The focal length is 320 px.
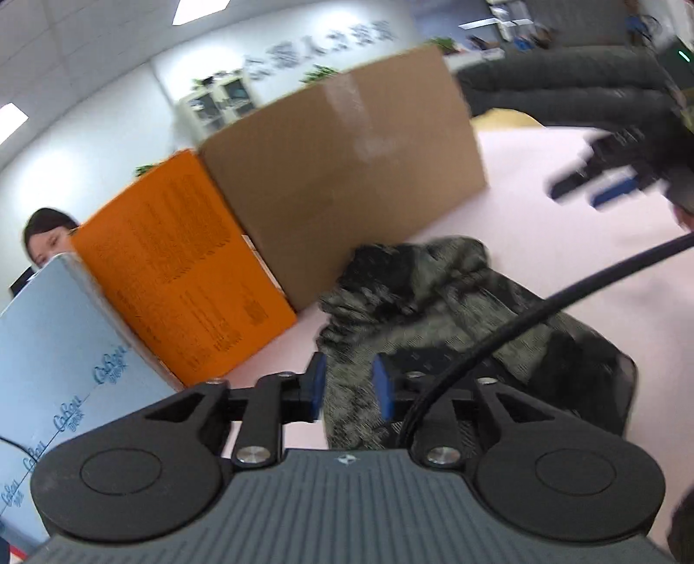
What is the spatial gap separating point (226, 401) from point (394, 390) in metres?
0.053

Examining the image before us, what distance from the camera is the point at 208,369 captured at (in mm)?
427

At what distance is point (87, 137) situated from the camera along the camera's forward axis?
2698 millimetres

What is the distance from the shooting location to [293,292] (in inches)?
18.08

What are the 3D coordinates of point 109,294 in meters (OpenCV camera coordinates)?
(-0.298, 0.005, 0.328)

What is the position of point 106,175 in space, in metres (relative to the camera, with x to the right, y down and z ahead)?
(-2.953, -1.416, 2.994)

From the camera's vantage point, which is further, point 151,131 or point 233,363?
point 151,131

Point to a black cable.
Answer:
(521,321)

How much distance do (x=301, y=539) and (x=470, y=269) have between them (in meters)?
0.336

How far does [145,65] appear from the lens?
278.9 cm

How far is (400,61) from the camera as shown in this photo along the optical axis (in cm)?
38.5

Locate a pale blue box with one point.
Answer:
[57, 369]

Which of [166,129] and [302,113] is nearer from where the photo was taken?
[302,113]

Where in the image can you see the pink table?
(542,226)

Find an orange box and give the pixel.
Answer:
(182, 269)

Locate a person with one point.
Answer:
[46,237]

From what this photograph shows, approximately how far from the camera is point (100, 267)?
12.37 inches

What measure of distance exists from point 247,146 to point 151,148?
158.45 inches

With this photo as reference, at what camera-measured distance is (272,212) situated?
39.7cm

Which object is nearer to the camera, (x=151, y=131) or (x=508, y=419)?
(x=508, y=419)

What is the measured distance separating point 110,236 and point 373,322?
33.4 centimetres

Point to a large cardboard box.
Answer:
(347, 174)

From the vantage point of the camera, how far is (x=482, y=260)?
0.338 meters
